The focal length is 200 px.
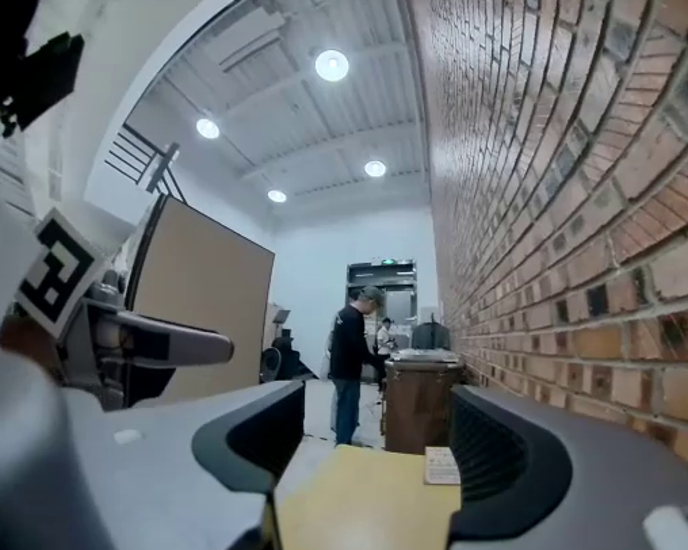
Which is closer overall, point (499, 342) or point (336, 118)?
point (499, 342)

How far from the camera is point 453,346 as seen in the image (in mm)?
1858

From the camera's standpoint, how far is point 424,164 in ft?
14.325

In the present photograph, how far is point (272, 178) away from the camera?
608.9cm

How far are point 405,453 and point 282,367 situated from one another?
5.377 ft

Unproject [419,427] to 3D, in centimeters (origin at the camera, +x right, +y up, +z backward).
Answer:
(34.4, -74.4, -79.6)

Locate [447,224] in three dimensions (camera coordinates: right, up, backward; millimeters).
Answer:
(1078, 551, -1947)

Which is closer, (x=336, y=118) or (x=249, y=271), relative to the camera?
(x=249, y=271)

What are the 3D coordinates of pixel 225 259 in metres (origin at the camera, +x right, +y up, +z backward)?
(-0.767, 0.104, -1.256)

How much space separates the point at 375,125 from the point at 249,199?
432.6cm

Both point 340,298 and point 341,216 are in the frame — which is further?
point 341,216

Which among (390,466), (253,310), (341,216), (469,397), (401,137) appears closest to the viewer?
(469,397)

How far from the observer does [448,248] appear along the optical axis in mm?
1957

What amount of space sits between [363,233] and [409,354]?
4716 millimetres

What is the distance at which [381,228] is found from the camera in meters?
5.489

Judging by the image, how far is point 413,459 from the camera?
0.531 meters

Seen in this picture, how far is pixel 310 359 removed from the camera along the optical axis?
5.353m

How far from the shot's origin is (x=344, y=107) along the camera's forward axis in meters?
3.705

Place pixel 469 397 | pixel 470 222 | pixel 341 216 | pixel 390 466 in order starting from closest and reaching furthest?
pixel 469 397, pixel 390 466, pixel 470 222, pixel 341 216

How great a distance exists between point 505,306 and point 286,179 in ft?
22.526

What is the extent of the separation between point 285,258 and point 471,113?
6.364 metres

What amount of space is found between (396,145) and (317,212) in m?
3.153

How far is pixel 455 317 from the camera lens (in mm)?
1688
